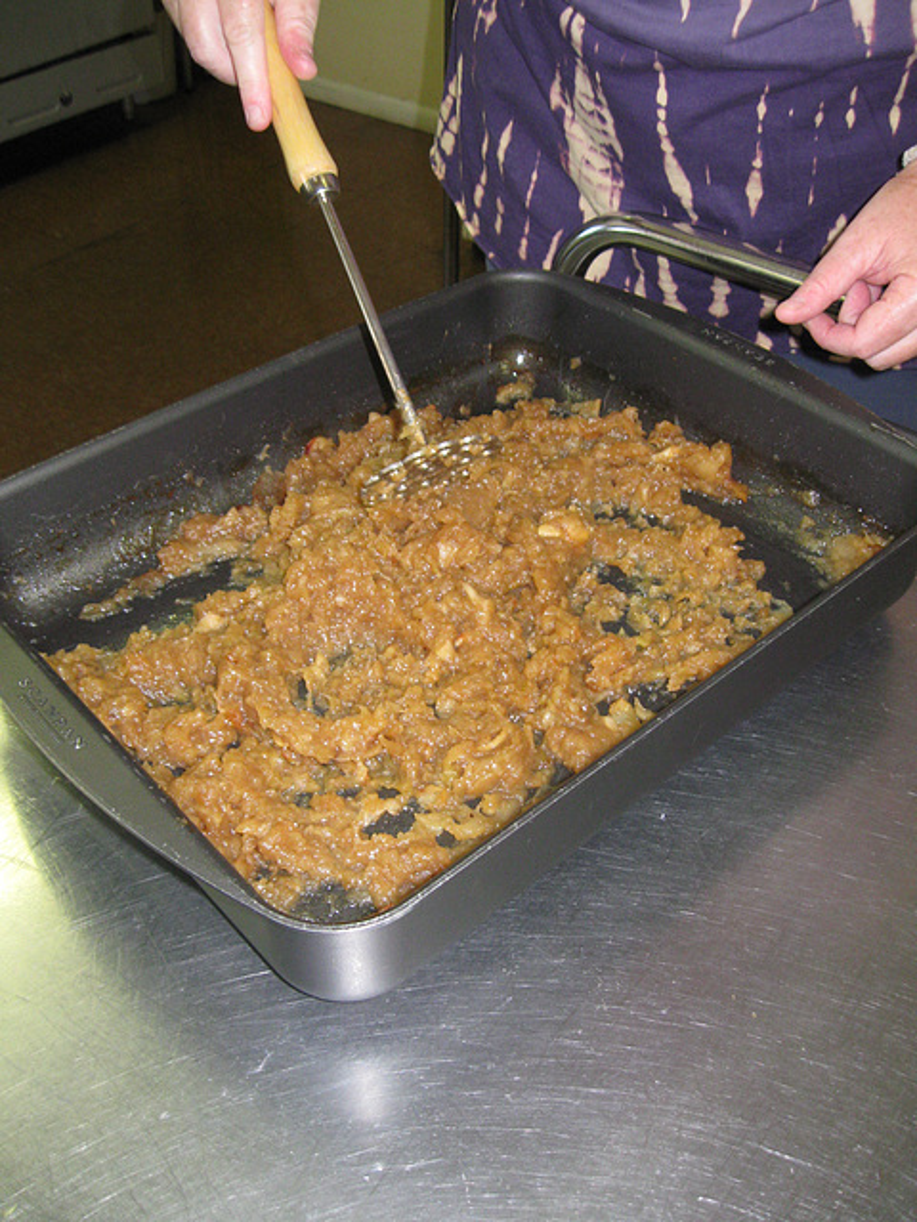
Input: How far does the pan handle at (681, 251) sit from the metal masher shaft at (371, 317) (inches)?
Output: 6.5 inches
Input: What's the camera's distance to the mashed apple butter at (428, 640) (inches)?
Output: 31.6 inches
